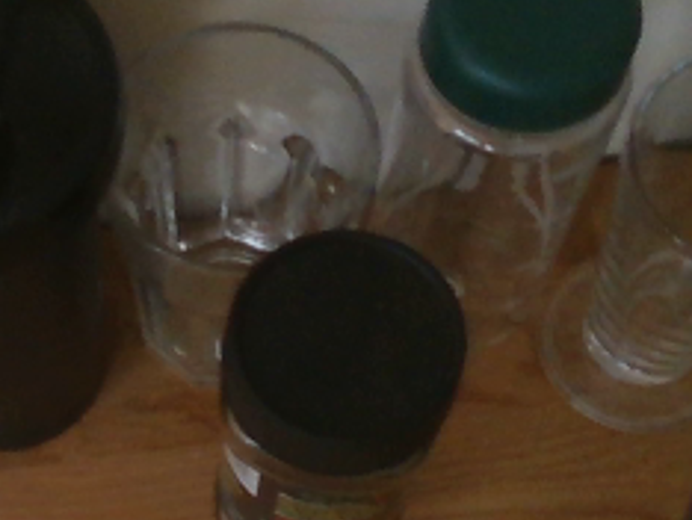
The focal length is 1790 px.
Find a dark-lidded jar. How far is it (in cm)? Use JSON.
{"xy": [344, 338], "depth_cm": 48.4}
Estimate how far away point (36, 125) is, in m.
0.463
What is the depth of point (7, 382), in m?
0.577
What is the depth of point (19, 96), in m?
0.465
